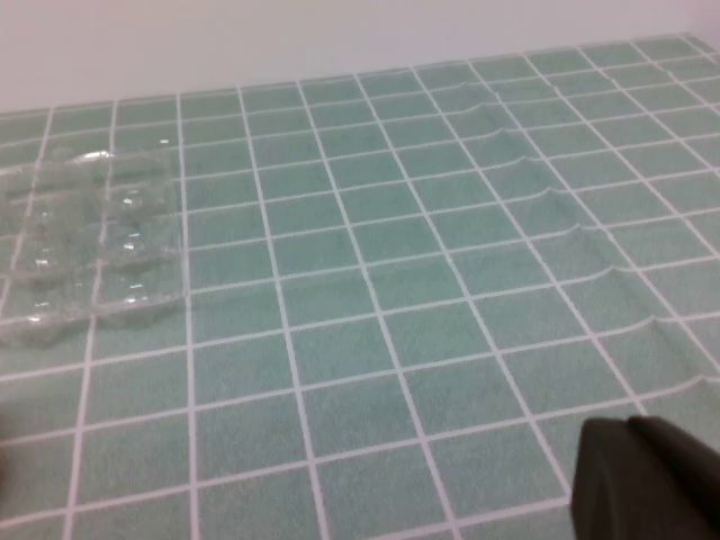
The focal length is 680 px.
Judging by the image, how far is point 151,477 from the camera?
0.919 ft

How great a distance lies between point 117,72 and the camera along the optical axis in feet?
1.694

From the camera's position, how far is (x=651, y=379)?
0.313 meters

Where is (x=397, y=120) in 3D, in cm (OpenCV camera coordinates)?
(2.9, -11.9, 49.5)

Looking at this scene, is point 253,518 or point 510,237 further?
point 510,237

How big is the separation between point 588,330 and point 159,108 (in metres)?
0.352

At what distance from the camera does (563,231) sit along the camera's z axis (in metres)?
0.395

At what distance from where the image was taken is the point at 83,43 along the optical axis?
0.497 metres

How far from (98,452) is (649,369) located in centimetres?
24.7

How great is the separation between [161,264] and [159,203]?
0.199 feet

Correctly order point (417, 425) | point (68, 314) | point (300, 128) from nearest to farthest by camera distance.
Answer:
point (417, 425)
point (68, 314)
point (300, 128)

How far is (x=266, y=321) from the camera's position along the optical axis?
1.134ft

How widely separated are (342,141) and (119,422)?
0.255 metres

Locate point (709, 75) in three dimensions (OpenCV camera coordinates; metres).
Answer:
(0.273, -0.163, 0.535)

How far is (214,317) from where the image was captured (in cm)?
34.8

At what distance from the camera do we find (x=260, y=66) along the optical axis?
535 mm

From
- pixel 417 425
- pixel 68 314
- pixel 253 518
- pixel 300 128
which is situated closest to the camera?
pixel 253 518

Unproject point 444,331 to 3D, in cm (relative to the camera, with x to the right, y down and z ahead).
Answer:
(4.3, 2.3, 33.8)

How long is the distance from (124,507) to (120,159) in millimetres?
267

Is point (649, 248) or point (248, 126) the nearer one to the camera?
point (649, 248)

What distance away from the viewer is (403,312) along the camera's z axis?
348 mm

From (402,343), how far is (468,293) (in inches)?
2.01

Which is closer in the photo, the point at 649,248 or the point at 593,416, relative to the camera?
the point at 593,416
